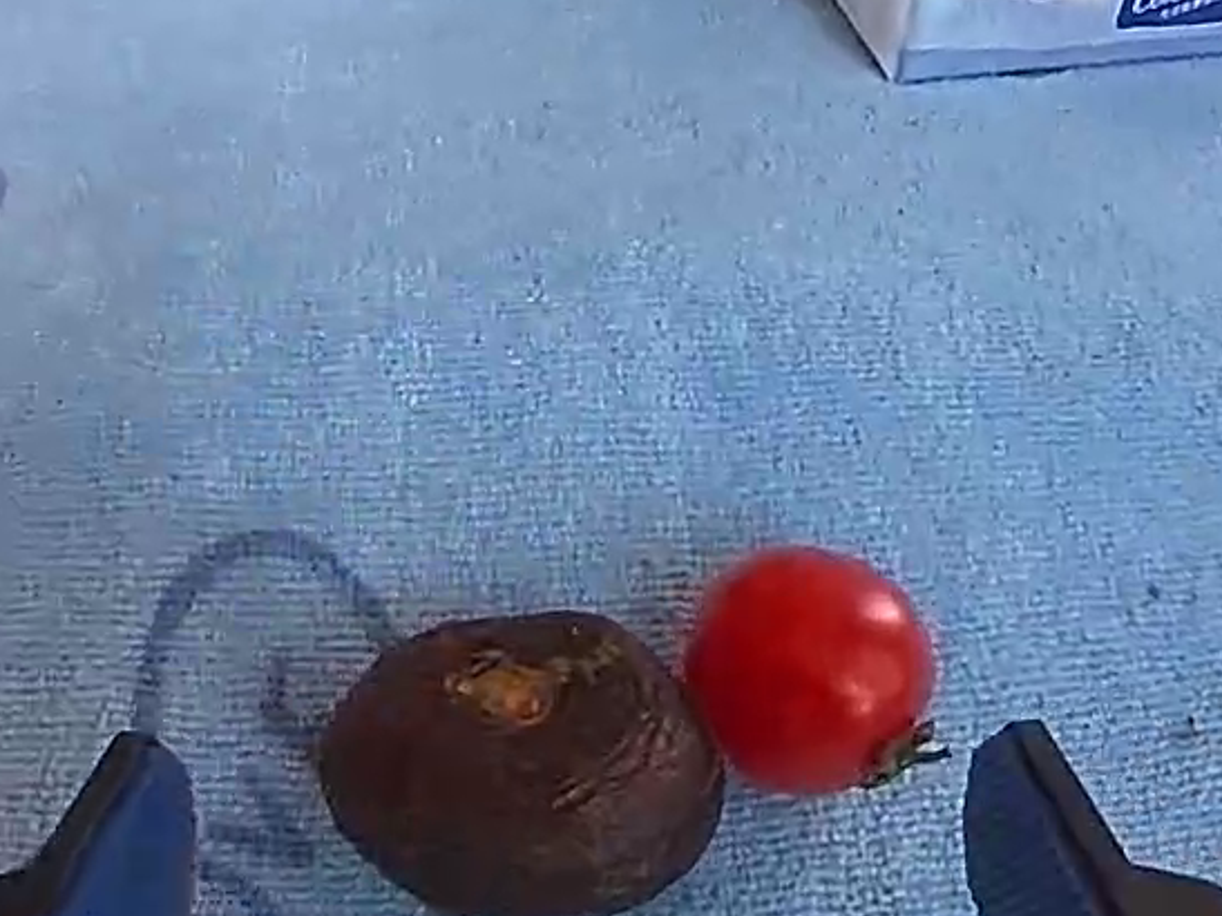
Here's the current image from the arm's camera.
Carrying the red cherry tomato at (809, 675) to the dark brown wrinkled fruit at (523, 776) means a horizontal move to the left in the frame.
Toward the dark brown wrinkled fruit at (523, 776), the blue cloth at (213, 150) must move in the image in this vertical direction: down.
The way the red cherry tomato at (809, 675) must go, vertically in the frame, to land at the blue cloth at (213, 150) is up.
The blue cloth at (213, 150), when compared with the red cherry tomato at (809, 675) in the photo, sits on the left.
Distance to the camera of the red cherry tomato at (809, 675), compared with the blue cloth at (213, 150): closer.
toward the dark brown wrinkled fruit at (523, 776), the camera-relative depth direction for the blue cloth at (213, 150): closer
